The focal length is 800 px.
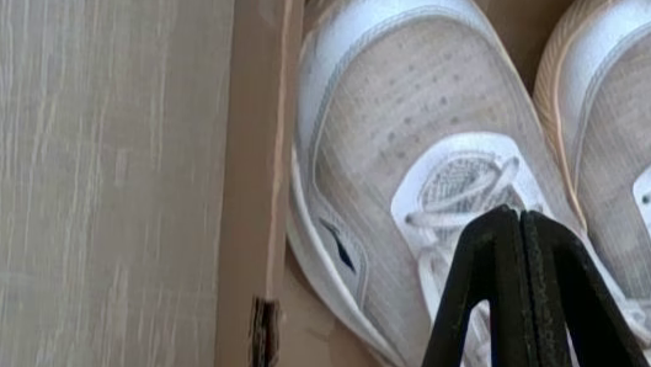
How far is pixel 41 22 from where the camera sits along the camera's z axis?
32.4 centimetres

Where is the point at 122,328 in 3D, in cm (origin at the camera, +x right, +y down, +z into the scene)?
(-8.6, 6.2, 35.6)

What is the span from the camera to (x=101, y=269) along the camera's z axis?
0.349m

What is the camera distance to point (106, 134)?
1.106 ft

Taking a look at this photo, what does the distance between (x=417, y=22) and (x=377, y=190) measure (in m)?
0.053

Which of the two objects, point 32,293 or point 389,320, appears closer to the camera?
point 389,320

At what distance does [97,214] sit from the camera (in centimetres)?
34.4

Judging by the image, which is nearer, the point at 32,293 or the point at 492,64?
the point at 492,64

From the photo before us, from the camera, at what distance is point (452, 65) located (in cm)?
25.1

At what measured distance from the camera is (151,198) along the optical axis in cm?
34.6

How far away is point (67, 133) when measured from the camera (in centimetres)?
33.4

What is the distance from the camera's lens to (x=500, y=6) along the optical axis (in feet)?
1.033

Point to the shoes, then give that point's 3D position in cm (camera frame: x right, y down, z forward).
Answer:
(399, 89), at (2.2, -2.9, 24.7)

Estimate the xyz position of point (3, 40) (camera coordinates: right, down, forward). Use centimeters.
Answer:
(-11.7, -5.2, 32.3)

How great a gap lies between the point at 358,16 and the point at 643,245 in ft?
0.395

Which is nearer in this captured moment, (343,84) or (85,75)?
(343,84)

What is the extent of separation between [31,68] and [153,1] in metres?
0.052

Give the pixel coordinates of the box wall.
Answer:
(252,185)

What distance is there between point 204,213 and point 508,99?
150 mm
